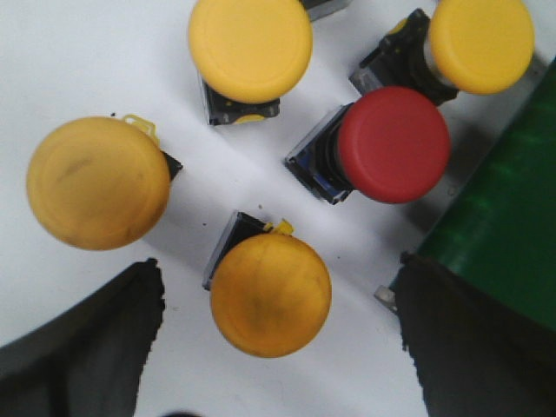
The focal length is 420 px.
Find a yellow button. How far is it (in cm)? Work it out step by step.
Pixel: (249, 45)
Opposite edges: (190, 51), (311, 51)
Size in the image = 311 - 190 = 121 px
True size ≈ 3.7 cm
Depth = focal length × true size / size in the image = 420 × 3.7 / 121 = 12.8 cm
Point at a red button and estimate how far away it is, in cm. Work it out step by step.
Pixel: (393, 135)
Opposite edges: (375, 90), (412, 200)
Size in the image = √((412 - 375)² + (200 - 90)²) = 116 px
True size ≈ 3.8 cm
Depth = focal length × true size / size in the image = 420 × 3.8 / 116 = 13.8 cm
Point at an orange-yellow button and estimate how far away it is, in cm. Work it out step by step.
Pixel: (271, 290)
Opposite edges: (271, 234), (271, 356)
Size in the image = 356 - 234 = 122 px
True size ≈ 3.7 cm
Depth = focal length × true size / size in the image = 420 × 3.7 / 122 = 12.7 cm
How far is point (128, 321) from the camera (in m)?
0.093
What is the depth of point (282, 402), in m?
0.210
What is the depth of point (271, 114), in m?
0.169
